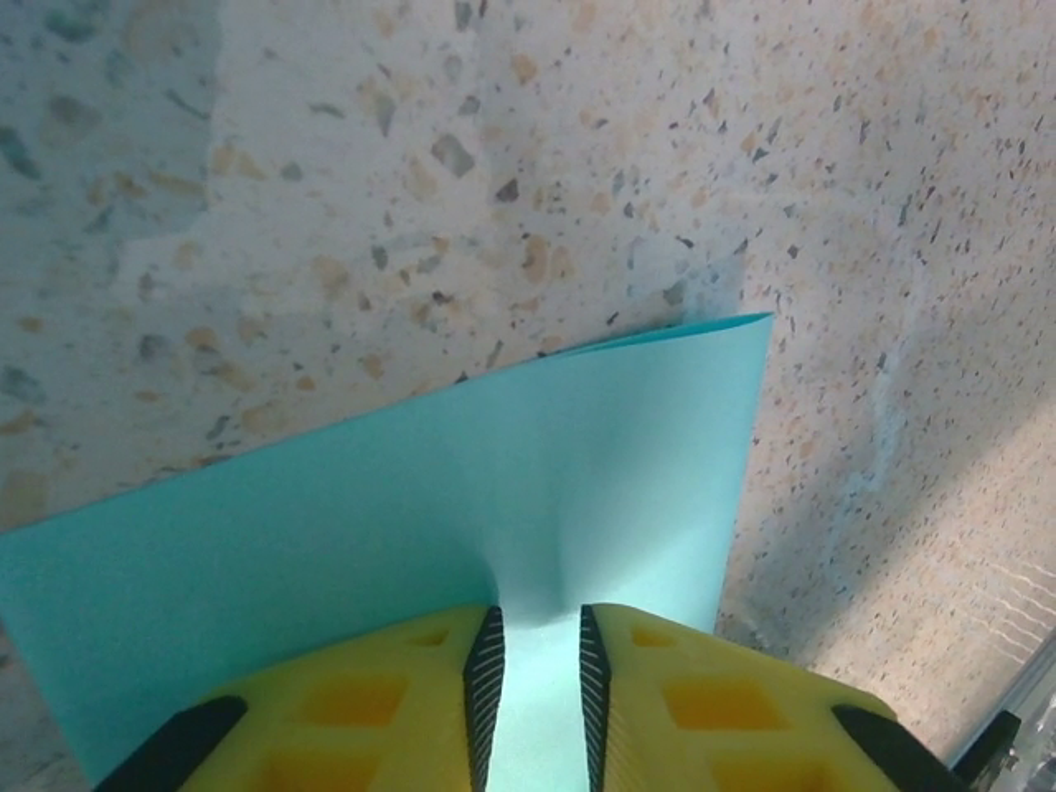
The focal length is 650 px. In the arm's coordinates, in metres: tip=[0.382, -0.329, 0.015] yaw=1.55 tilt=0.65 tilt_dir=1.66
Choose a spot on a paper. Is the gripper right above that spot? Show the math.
Paper: pixel (497, 479)
Spot straight below the gripper: (526, 621)
Gap right in the picture ≈ -0.005 m
Gap up in the picture ≈ 0.026 m
Picture right, in the arm's axes = (cos(yaw), sin(yaw)) = (cos(1.55), sin(1.55)) = (0.021, 1.000)
Picture up, in the arm's axes = (-sin(yaw), cos(yaw)) = (-1.000, 0.021)
Move = gap right × picture right + gap up × picture up = -0.005 × (0.021, 1.000) + 0.026 × (-1.000, 0.021) = (-0.026, -0.004) m
Target = tip + move = (0.382, -0.329) + (-0.026, -0.004) = (0.356, -0.333) m
Distance to move = √((-0.026)² + (-0.004)²) = 0.026 m
Lined up (within 0.02 m)? 0.026 ≥ 0.02, so no
